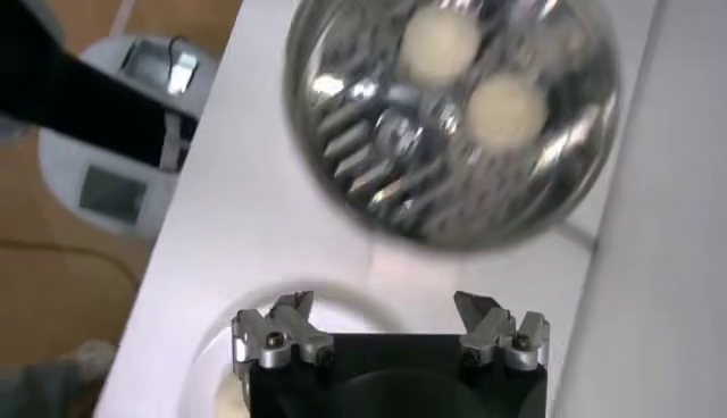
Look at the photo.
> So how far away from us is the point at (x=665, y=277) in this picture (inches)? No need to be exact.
Estimated at 16 inches.
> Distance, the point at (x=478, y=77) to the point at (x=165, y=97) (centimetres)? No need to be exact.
I'd say 100 centimetres.
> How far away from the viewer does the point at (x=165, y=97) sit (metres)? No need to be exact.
1.07 metres or so.
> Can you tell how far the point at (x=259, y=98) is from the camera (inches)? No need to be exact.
Estimated at 21 inches.
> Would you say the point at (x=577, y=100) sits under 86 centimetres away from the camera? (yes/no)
Yes.
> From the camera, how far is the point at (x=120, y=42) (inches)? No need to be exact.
It's roughly 41 inches from the lens.
